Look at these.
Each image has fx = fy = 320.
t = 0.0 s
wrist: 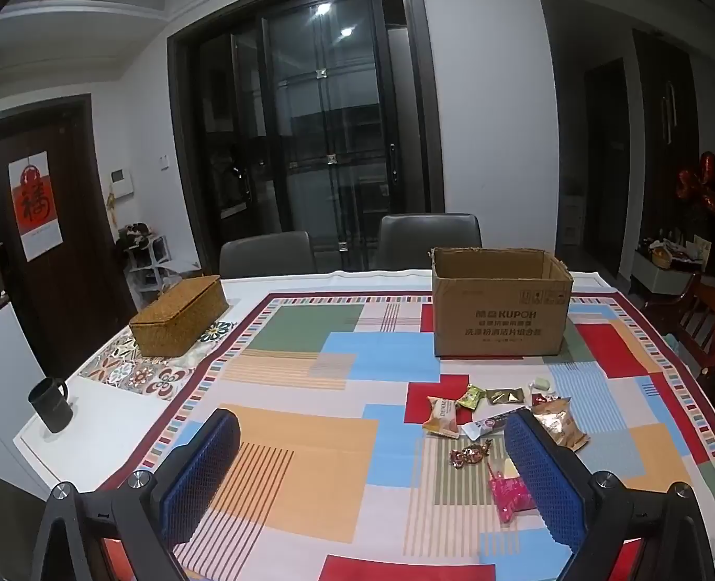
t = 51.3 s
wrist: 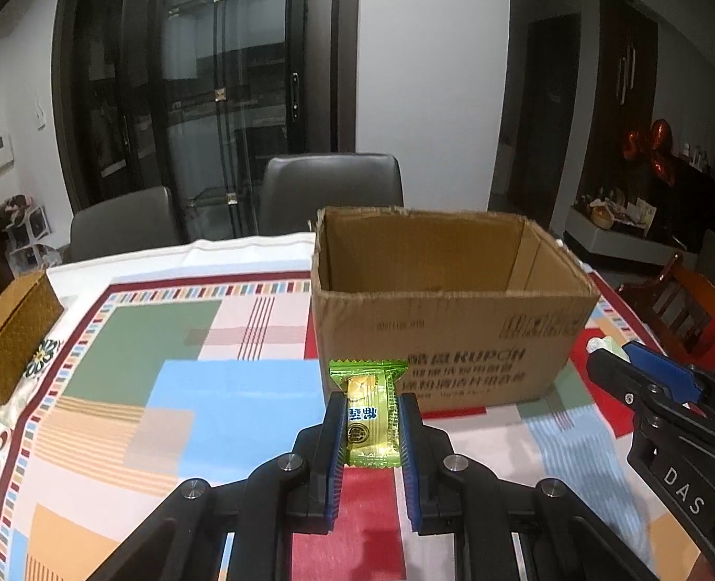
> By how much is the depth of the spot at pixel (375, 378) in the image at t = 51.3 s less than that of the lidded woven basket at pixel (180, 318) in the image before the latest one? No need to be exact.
534 millimeters
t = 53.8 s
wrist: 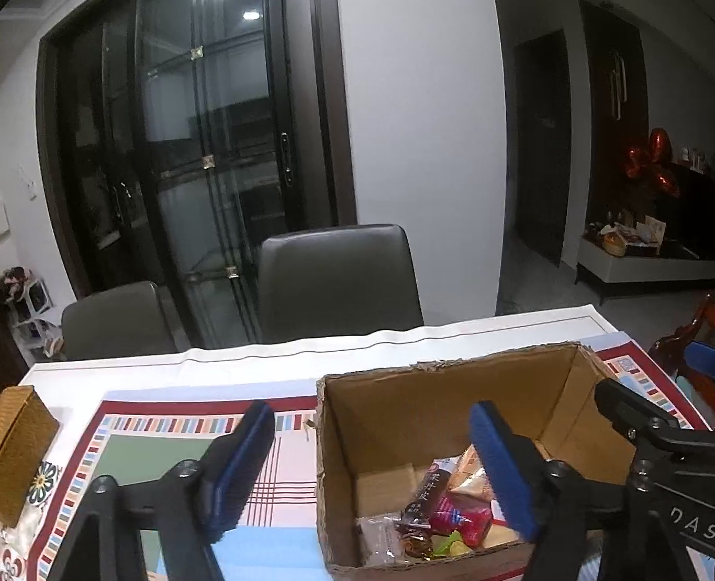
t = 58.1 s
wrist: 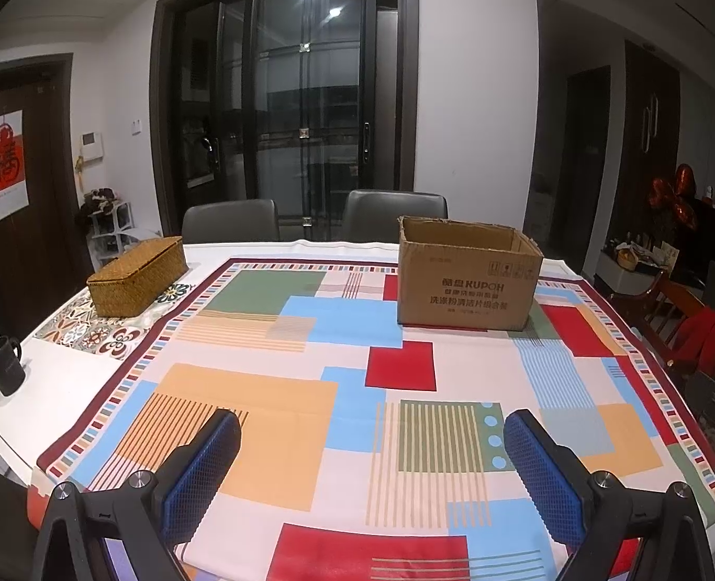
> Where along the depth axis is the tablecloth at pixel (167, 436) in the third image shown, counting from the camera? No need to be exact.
365 millimeters
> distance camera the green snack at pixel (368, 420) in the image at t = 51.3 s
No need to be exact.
109 millimeters
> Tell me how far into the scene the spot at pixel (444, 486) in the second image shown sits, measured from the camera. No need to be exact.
67 millimeters
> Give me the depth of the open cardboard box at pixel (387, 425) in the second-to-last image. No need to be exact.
261 millimeters
